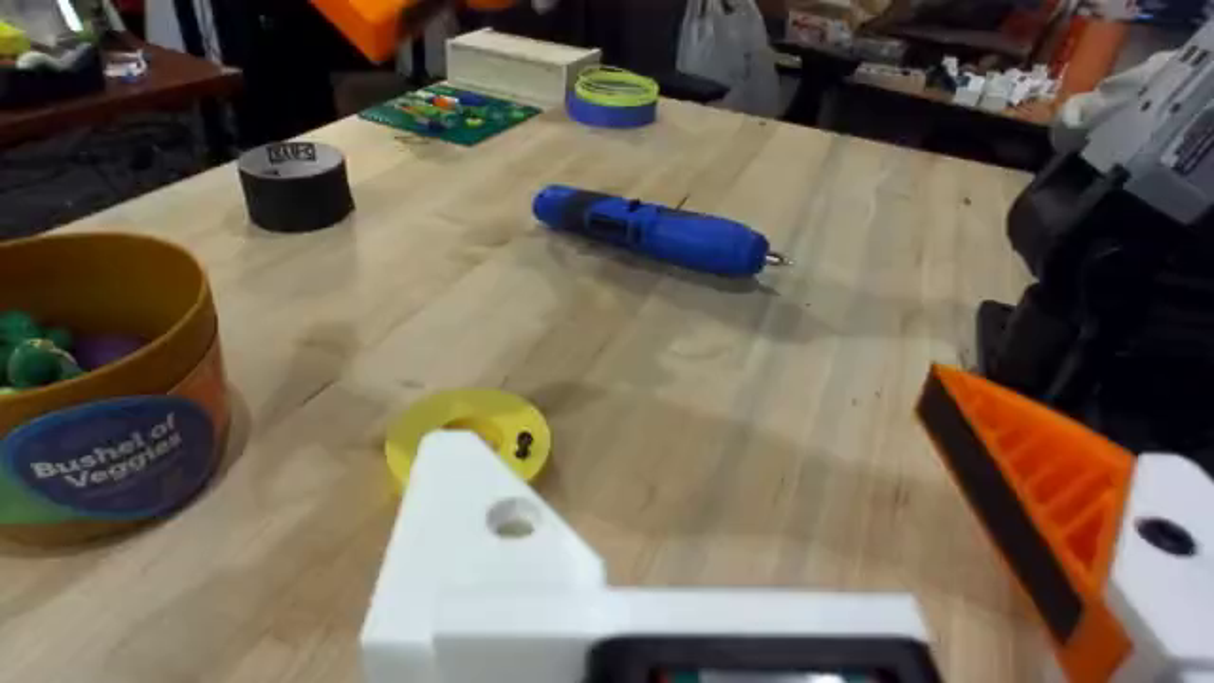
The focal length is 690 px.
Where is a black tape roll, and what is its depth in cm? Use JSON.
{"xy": [294, 186], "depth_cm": 56.1}
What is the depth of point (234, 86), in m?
1.250
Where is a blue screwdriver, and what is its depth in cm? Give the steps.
Position in the image: (653, 226)
Edges: (532, 207), (774, 258)
Span in pixels = √((774 - 532)² + (258 - 207)²) = 247 px
Physical span ≈ 21.0 cm
Depth = focal length × physical span / span in pixels = 690 × 21.0 / 247 = 58.7 cm
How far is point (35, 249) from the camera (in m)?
0.349
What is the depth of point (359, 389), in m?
0.424
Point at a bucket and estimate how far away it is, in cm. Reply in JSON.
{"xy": [105, 397], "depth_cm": 27.6}
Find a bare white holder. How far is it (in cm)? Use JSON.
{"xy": [497, 551], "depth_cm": 12.3}
